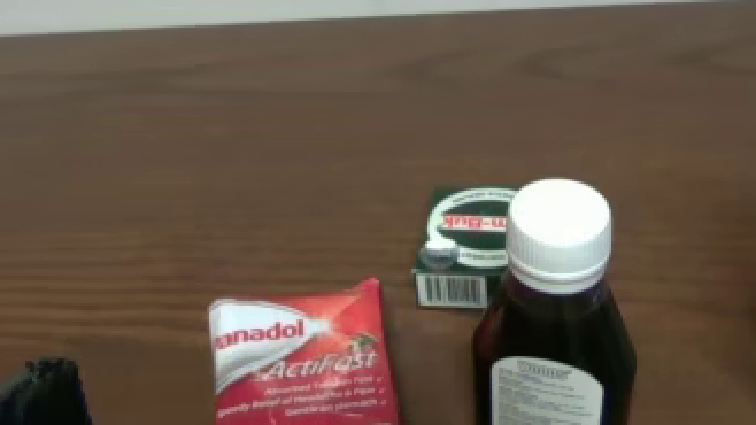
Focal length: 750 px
Q1. Is the white cap at (557, 210) more than 1.3 centimetres wide from edge to edge?
A1. Yes

Q2. In this wrist-camera image, is the white cap at (557, 210) farther from the camera than the small green box at (458, 267) or closer to it?
A2. Closer

Q3. right or left: to end up in the horizontal centre of the frame, which way does the white cap at (557, 210) move?
A3. Left

